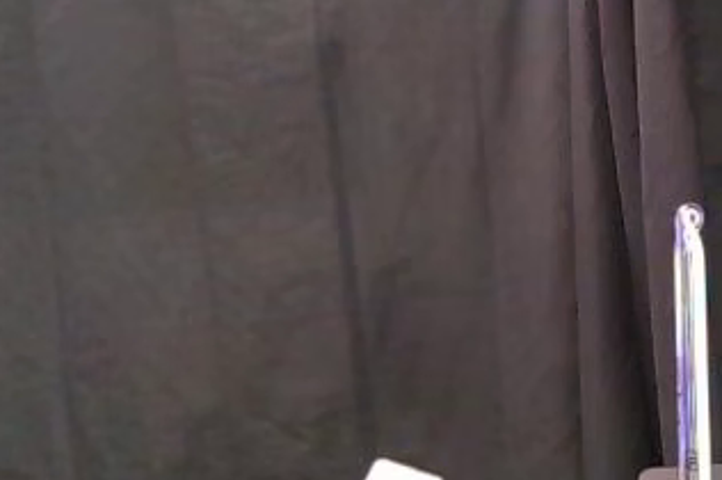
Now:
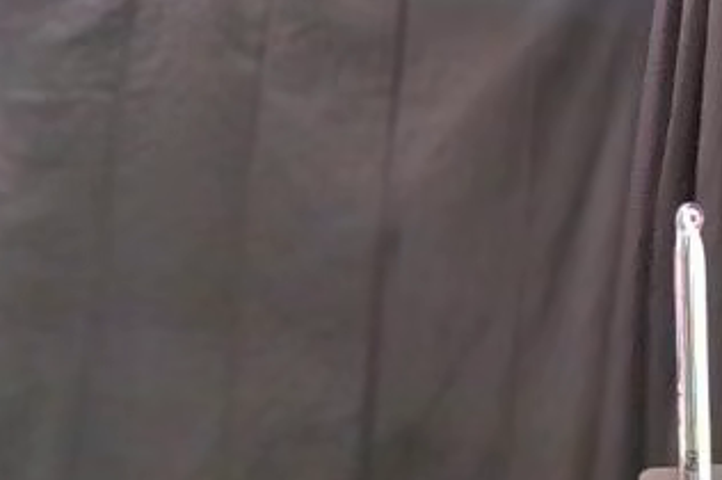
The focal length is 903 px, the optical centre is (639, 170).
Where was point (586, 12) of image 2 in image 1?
out of view
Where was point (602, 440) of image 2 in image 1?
[576, 208]
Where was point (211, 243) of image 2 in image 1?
[149, 83]
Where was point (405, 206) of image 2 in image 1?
[341, 15]
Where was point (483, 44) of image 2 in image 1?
out of view
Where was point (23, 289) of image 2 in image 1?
out of view
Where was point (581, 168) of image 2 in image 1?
out of view
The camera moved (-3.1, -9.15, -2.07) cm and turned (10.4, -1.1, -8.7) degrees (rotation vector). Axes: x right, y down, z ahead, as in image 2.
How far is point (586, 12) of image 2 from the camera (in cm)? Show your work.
Same point in image 1: out of view, so can't triangulate
Estimated depth ≈ 131.5 cm
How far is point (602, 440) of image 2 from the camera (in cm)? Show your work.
Same point in image 1: (576, 208)
Lens distortion: small
With the camera's turn undone = (576, 208) rotated by (-10.4, 1.1, 8.7) degrees = (574, 366)
Parallax in y = 366 - 440 = -74 px
Pixels from centre = 366 - 170 = 196 px
Depth = (focal length · move down - pixels from centre · move ahead) / parallax = (903 · (-9.15) - 196 · (-2.07)) / (-74) = (-8262.45 - (-405.72)) / (-74) = -7856.73 / (-74) = 106.2 cm
